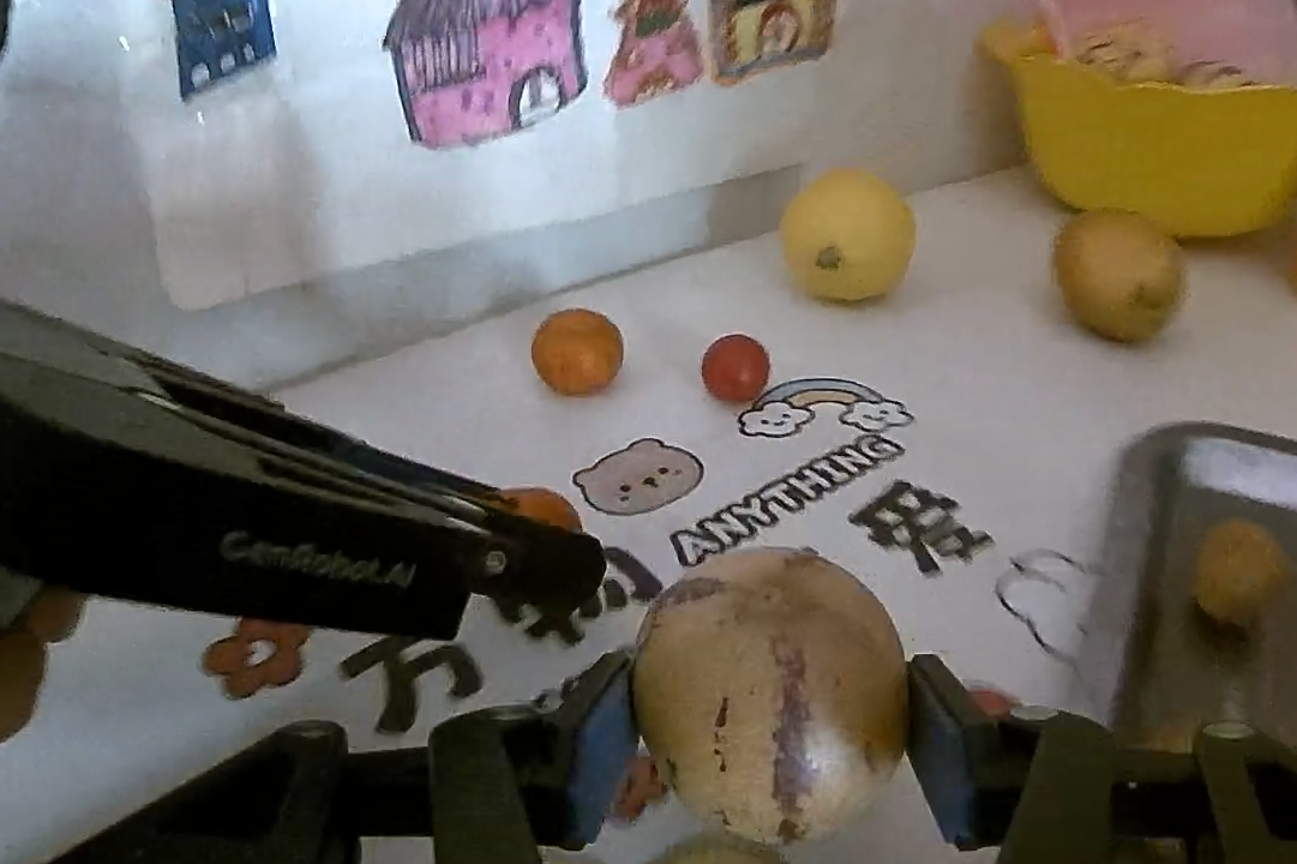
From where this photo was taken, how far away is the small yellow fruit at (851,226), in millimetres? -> Approximately 343 millimetres.
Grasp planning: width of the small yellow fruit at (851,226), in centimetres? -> Roughly 5.5 centimetres.
